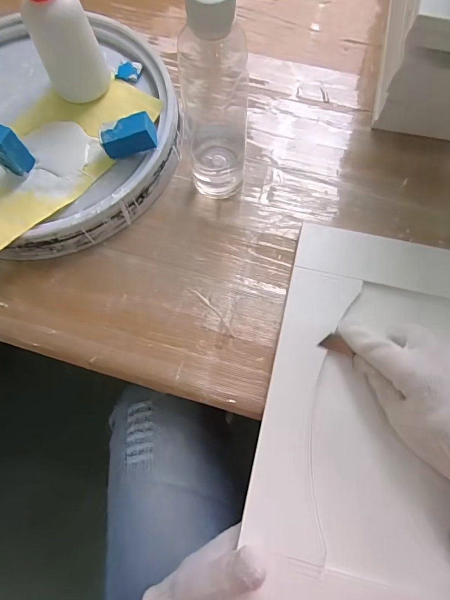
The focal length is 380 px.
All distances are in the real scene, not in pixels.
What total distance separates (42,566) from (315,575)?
1.164 meters

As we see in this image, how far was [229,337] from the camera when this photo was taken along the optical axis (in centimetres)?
35.8

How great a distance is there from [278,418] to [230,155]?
0.266m

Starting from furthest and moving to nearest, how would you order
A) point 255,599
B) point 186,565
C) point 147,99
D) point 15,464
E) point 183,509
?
1. point 15,464
2. point 147,99
3. point 183,509
4. point 186,565
5. point 255,599

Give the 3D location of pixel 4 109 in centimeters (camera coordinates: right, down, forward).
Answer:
(-24.6, -21.3, 42.4)

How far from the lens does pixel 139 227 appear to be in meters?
0.393

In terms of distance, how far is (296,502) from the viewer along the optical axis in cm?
30.4

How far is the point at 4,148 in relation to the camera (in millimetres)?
346

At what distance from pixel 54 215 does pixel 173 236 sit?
11.5 centimetres

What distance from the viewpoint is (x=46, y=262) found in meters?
0.382

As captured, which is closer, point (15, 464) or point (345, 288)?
point (345, 288)

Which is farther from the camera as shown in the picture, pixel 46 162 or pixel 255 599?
pixel 46 162

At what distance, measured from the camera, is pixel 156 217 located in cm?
39.7

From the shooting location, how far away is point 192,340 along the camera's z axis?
0.356 m

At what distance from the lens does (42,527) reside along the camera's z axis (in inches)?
44.58

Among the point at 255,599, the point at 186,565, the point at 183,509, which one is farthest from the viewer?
the point at 183,509

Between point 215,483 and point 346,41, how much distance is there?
53.4 centimetres

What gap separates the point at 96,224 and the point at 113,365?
135 mm

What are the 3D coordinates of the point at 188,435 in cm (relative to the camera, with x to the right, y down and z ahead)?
(-3.7, 13.7, 38.5)

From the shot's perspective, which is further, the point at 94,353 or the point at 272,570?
the point at 94,353

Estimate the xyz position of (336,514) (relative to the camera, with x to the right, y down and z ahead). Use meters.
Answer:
(0.088, 0.170, 0.301)

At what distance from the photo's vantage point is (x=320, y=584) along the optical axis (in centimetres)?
28.4

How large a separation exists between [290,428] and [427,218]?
0.253m
